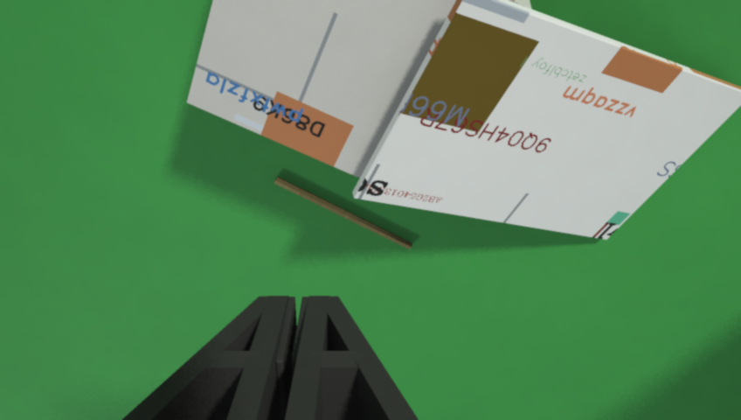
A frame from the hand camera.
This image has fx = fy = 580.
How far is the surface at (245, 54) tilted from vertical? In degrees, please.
90
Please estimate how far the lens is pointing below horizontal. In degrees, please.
51
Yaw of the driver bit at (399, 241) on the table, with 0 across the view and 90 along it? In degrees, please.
28
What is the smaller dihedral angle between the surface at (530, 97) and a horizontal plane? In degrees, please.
21
